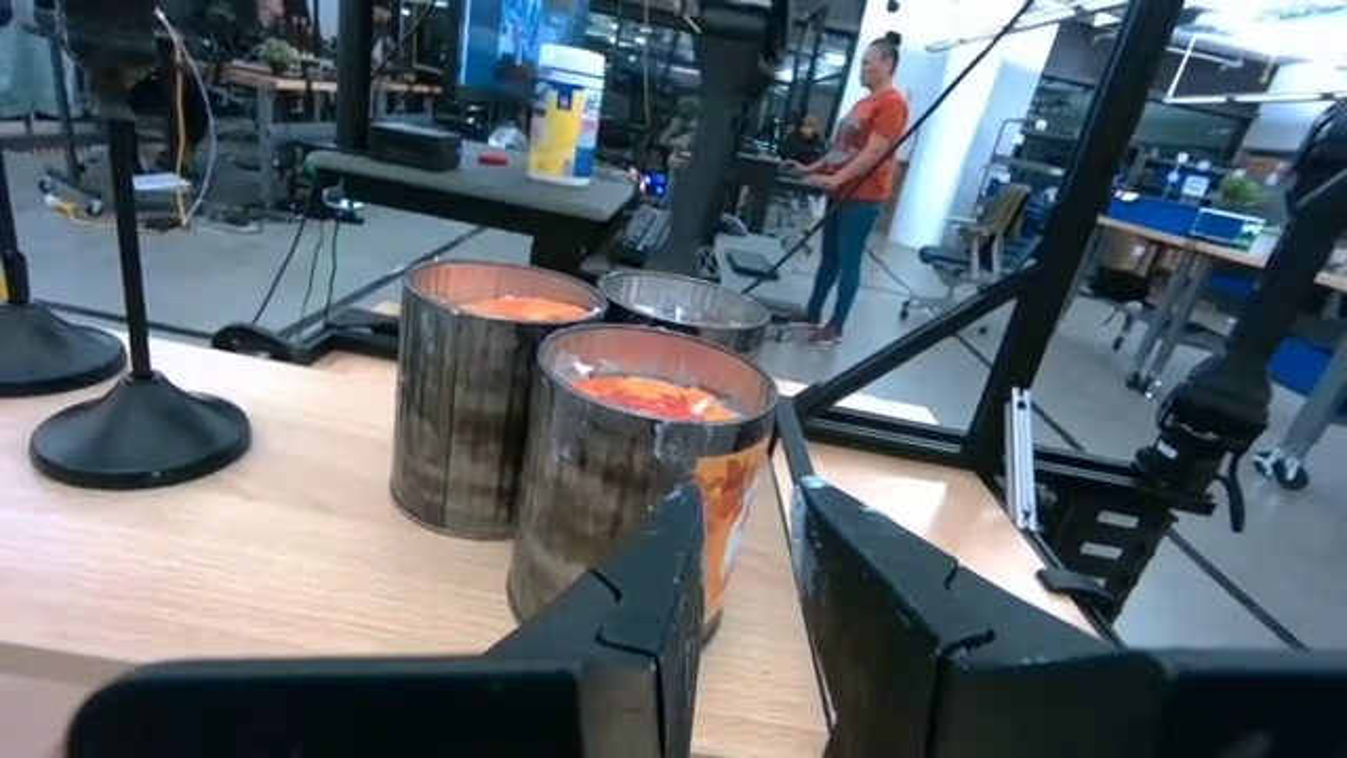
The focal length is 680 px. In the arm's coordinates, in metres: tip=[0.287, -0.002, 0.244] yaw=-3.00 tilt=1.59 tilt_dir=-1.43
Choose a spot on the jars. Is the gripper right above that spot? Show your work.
Jars: pixel (630, 495)
Where the gripper would land: below the image
Gap right in the image ≈ -0.016 m
Gap up in the image ≈ 0.066 m
Image right, in the arm's axes = (cos(yaw), sin(yaw)) = (cos(-3.00), sin(-3.00)) = (-0.990, -0.141)
Image up, in the arm's axes = (-sin(yaw), cos(yaw)) = (0.141, -0.990)
Move = gap right × image right + gap up × image up = -0.016 × (-0.990, -0.141) + 0.066 × (0.141, -0.990) = (0.025, -0.063) m
New position = tip + move = (0.287, -0.002) + (0.025, -0.063) = (0.312, -0.065) m
Distance to move = √(0.025² + (-0.063)²) = 0.068 m
Lined up (within 0.02 m)? 0.068 ≥ 0.02, so no
